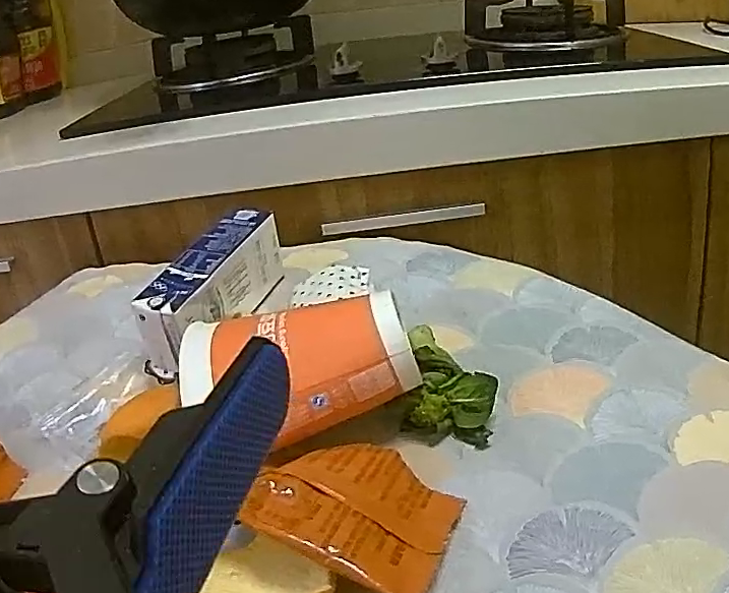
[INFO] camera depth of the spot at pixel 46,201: 53.2 cm
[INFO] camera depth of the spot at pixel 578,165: 52.1 cm
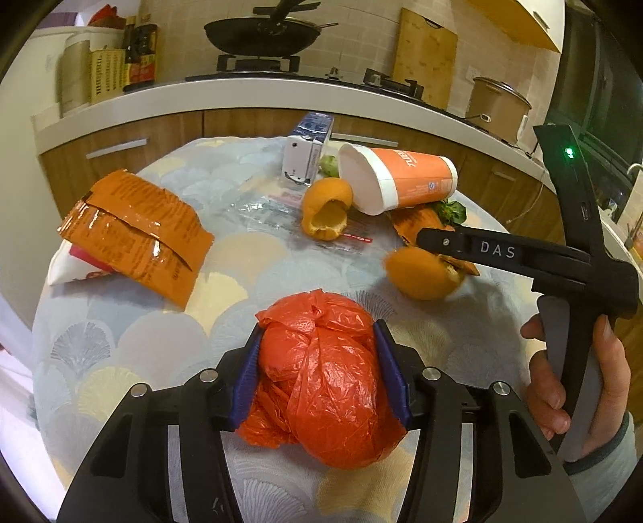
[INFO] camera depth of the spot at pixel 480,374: 14.2 cm
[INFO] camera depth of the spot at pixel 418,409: 6.3 cm
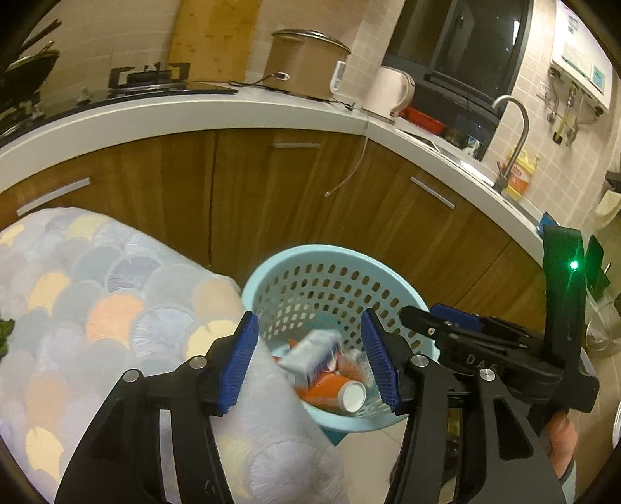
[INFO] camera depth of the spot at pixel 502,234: 45.9 cm
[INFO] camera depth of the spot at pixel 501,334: 15.0 cm
